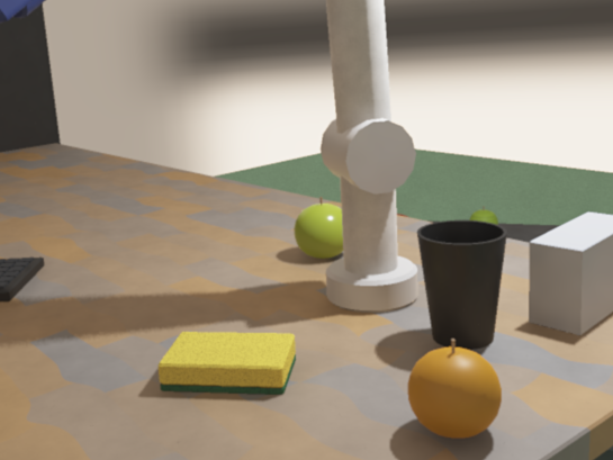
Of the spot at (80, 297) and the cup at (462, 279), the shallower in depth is the cup at (462, 279).
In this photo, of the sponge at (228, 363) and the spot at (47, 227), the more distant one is the spot at (47, 227).
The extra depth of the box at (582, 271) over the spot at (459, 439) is 6 inches.
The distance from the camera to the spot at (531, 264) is 30 inches.
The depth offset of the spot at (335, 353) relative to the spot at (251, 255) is -12 inches.
